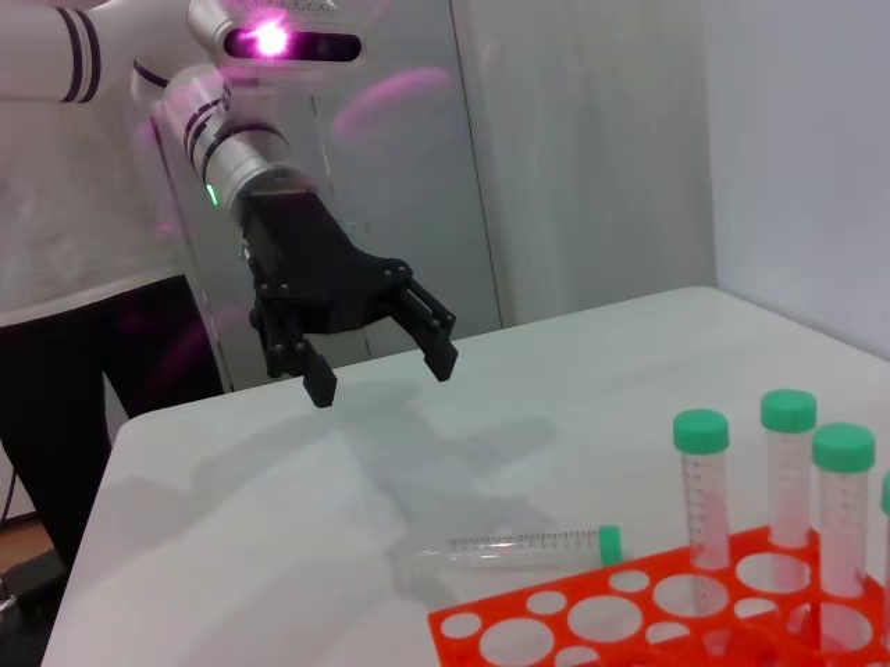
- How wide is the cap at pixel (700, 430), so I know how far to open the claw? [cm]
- Roughly 2.0 centimetres.
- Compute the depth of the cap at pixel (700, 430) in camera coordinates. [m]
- Estimated at 0.333 metres.
